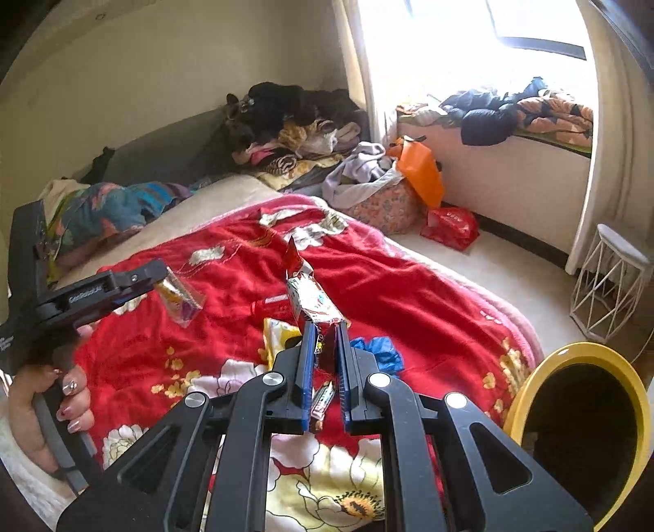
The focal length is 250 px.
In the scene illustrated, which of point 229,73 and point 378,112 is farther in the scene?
point 229,73

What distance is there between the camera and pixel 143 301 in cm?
45.0

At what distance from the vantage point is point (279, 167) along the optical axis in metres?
1.584

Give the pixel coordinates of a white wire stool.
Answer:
[609,282]

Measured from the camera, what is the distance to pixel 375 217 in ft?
4.786

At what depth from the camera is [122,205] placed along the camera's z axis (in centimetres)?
102.7

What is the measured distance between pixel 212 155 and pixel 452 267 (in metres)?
1.999

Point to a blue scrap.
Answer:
(380, 352)

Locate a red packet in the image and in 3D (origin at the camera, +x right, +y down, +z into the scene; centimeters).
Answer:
[270, 305], at (-7.7, 5.2, 34.4)

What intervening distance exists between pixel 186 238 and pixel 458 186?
1.564 metres

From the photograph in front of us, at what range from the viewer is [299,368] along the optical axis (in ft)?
0.278

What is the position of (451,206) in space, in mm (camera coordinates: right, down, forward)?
(872, -427, 1539)

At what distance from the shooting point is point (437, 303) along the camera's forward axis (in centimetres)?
30.9

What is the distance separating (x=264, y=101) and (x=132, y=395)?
1.821 meters

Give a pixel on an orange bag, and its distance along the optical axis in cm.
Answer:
(421, 168), 131.8 cm

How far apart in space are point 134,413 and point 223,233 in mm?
524

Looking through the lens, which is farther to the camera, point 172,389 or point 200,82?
point 200,82

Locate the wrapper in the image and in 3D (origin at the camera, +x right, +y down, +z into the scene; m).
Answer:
(180, 299), at (-0.133, 0.028, 0.202)

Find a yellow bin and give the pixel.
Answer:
(581,430)

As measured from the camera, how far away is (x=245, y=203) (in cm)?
98.6

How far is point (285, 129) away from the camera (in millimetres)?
1517

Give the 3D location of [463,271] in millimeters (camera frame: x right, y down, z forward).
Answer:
(704, 16, 1141)

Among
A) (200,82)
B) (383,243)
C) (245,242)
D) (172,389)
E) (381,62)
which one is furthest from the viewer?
(200,82)
